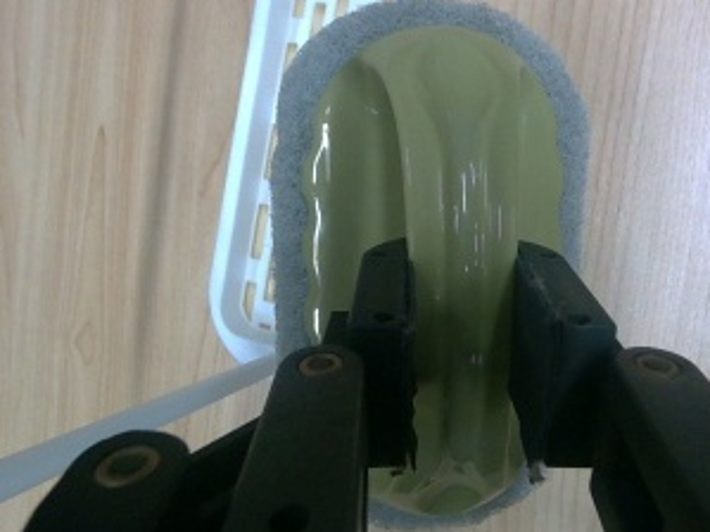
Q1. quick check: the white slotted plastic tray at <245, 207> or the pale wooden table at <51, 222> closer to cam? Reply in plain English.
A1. Between the pale wooden table at <51, 222> and the white slotted plastic tray at <245, 207>, the nearer to the camera turns out to be the white slotted plastic tray.

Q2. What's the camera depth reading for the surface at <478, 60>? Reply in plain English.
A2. In this image, the depth of the surface at <478, 60> is roughly 98 mm.

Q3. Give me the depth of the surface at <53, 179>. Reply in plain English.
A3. The distance between the lens and the surface at <53, 179> is 261 mm.

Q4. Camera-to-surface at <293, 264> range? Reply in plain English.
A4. From the viewpoint of this photo, the surface at <293, 264> is 128 mm away.

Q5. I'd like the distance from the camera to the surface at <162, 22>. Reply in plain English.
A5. The z-distance from the camera to the surface at <162, 22> is 236 mm.

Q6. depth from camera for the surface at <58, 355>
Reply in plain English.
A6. The surface at <58, 355> appears at a camera distance of 269 mm.

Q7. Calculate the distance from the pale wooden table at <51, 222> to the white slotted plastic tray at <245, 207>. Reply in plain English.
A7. The distance of the pale wooden table at <51, 222> from the white slotted plastic tray at <245, 207> is about 114 mm.

